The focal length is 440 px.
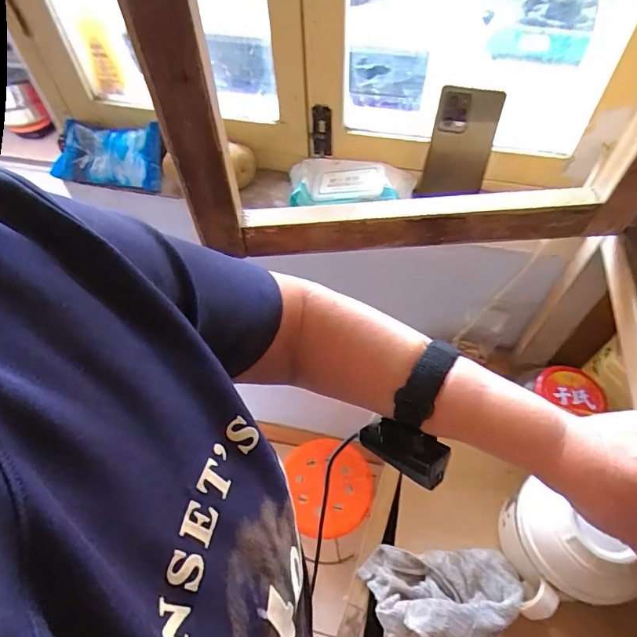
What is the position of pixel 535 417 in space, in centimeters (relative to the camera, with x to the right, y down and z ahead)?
(14.1, 6.4, 28.5)

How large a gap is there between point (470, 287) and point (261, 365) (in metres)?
0.391

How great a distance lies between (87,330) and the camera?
20.4cm

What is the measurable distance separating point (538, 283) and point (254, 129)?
1.487 feet

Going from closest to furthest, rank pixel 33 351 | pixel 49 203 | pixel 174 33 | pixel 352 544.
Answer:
pixel 33 351 < pixel 49 203 < pixel 174 33 < pixel 352 544

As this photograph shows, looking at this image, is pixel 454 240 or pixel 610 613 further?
pixel 610 613

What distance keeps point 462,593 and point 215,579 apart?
16.07 inches

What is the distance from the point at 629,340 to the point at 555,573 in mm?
255

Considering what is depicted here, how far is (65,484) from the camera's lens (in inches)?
6.61

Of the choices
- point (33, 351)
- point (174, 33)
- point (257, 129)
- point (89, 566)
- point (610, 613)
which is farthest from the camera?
point (257, 129)

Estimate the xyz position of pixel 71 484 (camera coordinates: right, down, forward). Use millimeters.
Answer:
(-94, 63, 170)

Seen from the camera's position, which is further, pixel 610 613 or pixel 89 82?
pixel 89 82

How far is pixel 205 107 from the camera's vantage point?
30.9 centimetres

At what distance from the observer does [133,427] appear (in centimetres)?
20.1

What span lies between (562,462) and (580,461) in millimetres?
10

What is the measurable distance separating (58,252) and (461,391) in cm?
25.6

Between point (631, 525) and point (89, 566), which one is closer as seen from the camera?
point (89, 566)

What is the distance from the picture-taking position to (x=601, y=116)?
509mm

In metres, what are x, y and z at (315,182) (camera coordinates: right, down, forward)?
(-0.003, -0.185, 0.596)

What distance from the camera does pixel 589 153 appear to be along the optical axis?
551 mm

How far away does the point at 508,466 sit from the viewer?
0.614 m

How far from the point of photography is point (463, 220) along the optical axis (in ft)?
1.354

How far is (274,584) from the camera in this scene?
9.36 inches
